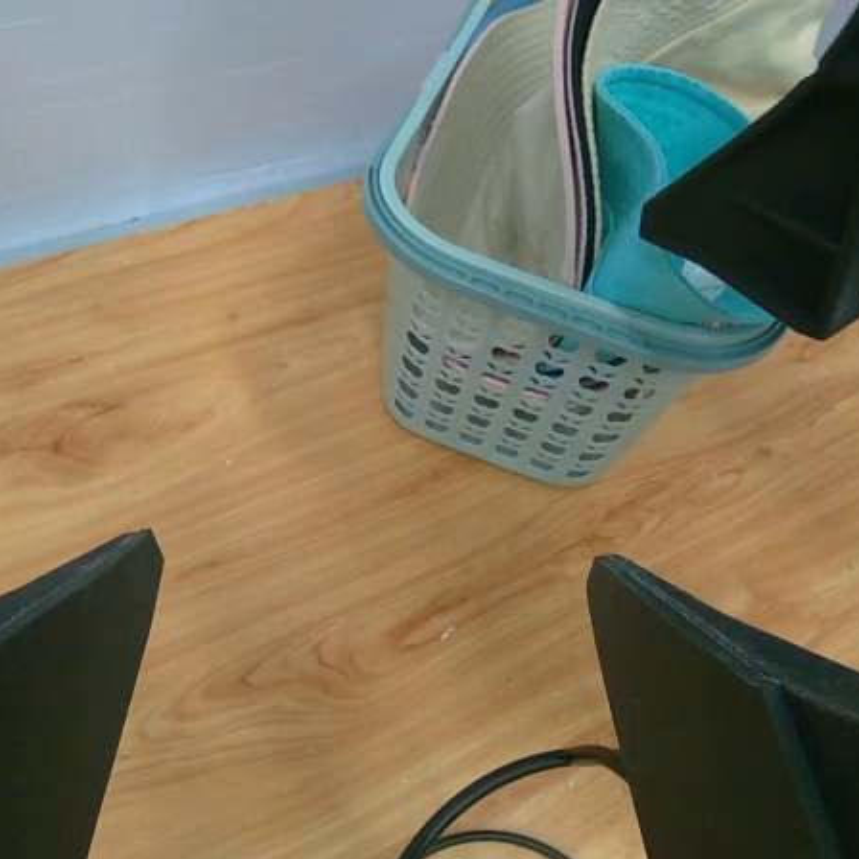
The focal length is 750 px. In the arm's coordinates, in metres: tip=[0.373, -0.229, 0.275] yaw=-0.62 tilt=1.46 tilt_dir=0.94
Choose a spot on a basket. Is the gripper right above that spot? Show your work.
Basket: pixel (514, 369)
Spot straight below the gripper: (325, 793)
Offset right in the picture ≈ 0.077 m
Offset up in the picture ≈ 0.175 m
Picture right, in the arm's axes = (cos(yaw), sin(yaw)) = (cos(-0.62), sin(-0.62)) = (0.814, -0.581)
Picture up, in the arm's axes = (-sin(yaw), cos(yaw)) = (0.581, 0.814)
Move = offset right × picture right + offset up × picture up = 0.077 × (0.814, -0.581) + 0.175 × (0.581, 0.814) = (0.164, 0.098) m
Goal = tip + move = (0.373, -0.229) + (0.164, 0.098) = (0.537, -0.131) m
Length of the move = √(0.164² + 0.098²) = 0.191 m
Lined up (within 0.02 m)? 0.191 ≥ 0.02, so no
